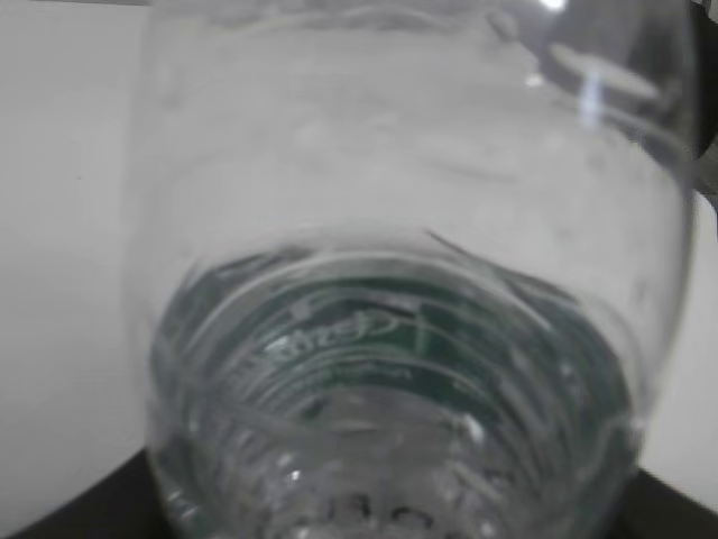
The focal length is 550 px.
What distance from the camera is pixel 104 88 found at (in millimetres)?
300

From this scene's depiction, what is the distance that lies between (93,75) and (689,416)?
1.077ft

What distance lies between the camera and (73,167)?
255 millimetres

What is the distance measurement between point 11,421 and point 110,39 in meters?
0.249

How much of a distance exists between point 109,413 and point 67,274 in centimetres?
6.5

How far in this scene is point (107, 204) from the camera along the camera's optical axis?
0.242m

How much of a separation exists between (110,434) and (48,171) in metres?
0.140

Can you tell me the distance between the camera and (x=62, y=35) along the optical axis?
0.326m

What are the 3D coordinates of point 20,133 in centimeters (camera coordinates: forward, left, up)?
(26.3, 16.2, 5.7)

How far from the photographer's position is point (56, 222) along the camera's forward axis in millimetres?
227

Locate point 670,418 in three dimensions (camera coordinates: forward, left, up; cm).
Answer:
(20.8, -11.5, -6.2)

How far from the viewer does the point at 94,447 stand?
6.38 inches

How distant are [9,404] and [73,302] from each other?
0.141ft

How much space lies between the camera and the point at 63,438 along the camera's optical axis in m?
0.162

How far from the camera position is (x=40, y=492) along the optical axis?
15.1 centimetres

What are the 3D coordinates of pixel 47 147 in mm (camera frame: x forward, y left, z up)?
(261, 148, 50)

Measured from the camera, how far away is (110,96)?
0.973 feet
